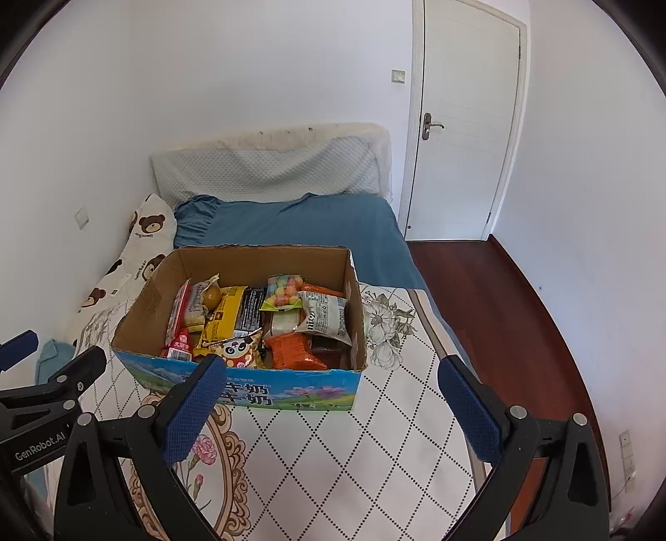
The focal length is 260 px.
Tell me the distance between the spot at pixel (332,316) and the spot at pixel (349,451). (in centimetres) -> ~18.9 cm
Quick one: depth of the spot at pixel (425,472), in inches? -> ~9.6 in
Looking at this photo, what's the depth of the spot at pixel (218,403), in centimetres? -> ~31.2 cm
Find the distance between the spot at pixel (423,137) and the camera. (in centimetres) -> ~137.9 cm
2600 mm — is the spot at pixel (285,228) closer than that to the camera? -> Yes
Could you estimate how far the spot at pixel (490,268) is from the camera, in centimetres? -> ~172.7 cm
